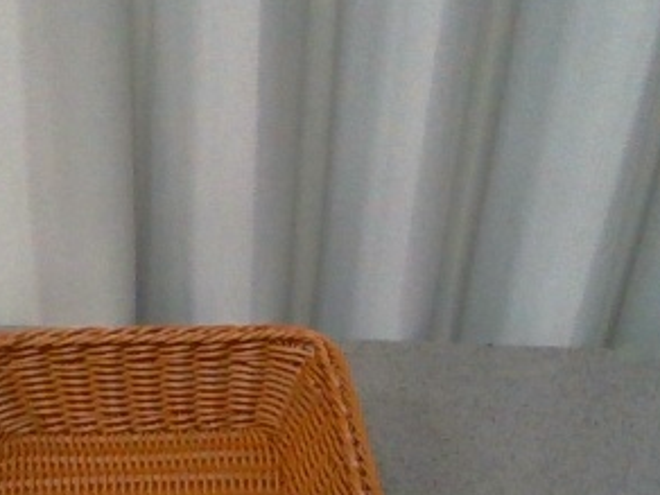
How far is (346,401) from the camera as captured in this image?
504mm

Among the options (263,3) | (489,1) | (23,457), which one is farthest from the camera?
(489,1)

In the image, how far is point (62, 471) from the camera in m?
0.505

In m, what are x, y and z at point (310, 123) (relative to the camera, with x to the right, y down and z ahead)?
(-0.016, -0.089, 0.674)

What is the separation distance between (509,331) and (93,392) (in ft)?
1.142

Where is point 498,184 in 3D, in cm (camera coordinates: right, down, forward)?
(12.3, -4.6, 71.1)

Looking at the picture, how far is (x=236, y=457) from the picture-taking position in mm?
534

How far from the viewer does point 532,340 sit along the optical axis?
28.98 inches

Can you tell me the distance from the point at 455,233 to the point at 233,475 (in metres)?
0.288

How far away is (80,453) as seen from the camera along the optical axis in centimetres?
52.3

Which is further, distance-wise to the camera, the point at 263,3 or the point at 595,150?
the point at 595,150

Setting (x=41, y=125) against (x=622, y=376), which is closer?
(x=41, y=125)

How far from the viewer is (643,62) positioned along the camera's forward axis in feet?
2.087

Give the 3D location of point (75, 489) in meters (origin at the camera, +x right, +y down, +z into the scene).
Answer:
(-0.144, 0.138, 0.490)

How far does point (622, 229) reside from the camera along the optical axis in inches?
27.52

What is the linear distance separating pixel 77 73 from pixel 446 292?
1.083ft

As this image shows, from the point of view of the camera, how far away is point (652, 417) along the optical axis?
0.650 metres

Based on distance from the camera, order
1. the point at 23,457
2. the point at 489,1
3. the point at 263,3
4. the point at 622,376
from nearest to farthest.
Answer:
the point at 23,457
the point at 263,3
the point at 489,1
the point at 622,376

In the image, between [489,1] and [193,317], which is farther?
[193,317]

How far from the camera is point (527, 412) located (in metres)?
0.643

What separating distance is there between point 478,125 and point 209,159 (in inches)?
7.74

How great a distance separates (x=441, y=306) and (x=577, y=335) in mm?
105

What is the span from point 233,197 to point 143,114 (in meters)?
0.089
